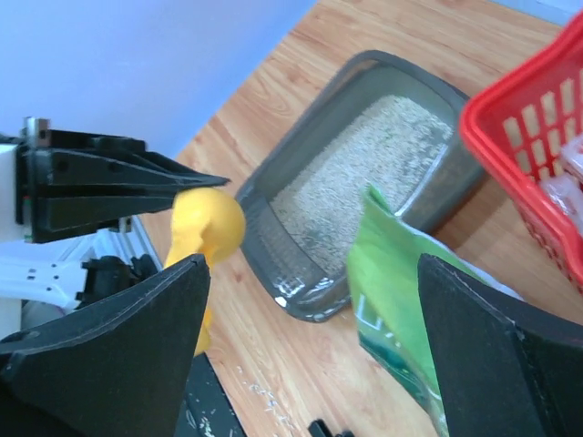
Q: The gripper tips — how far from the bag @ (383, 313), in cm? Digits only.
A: 16.3
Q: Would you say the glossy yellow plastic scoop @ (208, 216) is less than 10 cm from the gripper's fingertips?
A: no
